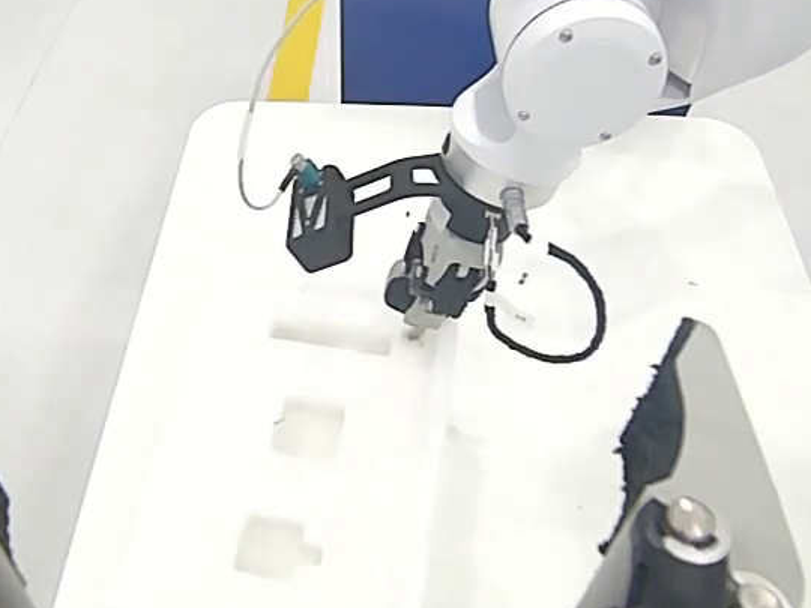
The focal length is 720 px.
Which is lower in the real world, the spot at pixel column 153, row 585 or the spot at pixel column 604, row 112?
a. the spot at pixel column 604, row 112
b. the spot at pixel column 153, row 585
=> b.
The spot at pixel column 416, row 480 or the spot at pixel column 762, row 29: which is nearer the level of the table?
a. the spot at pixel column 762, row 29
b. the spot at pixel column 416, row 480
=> b.
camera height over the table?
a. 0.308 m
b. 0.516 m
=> b.
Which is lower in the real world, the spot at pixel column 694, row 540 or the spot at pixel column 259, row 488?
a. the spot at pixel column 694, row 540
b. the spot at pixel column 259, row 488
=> b.
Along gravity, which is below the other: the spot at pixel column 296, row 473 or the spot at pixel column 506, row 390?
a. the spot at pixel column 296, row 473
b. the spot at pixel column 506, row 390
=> b.
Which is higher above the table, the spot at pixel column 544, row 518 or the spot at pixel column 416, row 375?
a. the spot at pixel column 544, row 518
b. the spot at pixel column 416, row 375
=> b.
